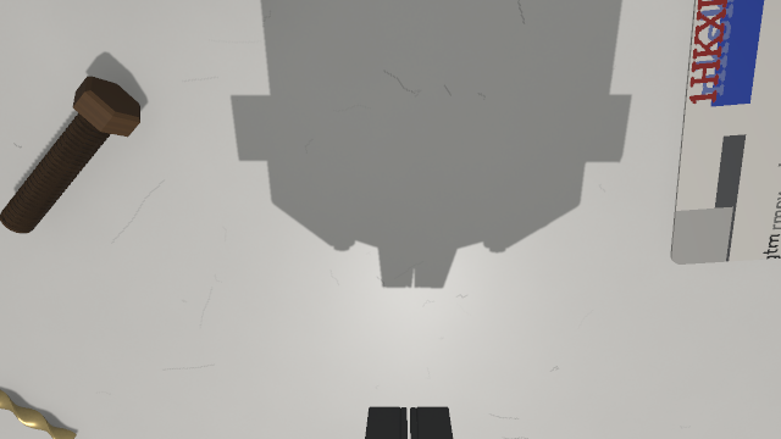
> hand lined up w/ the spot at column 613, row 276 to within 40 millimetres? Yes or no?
no
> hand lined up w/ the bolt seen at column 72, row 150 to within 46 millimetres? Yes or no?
no
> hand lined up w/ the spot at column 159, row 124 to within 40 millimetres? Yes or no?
no
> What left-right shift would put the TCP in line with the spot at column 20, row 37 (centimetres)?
Something like 11.1 centimetres left.
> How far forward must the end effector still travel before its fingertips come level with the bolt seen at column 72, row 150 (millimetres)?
53 millimetres more.
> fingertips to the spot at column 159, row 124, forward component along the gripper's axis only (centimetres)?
About 6.5 centimetres, forward only.
